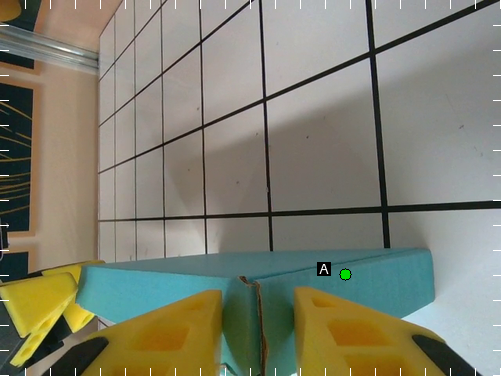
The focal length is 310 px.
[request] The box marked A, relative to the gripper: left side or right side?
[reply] right
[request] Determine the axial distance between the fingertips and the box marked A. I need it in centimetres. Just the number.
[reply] 2.0
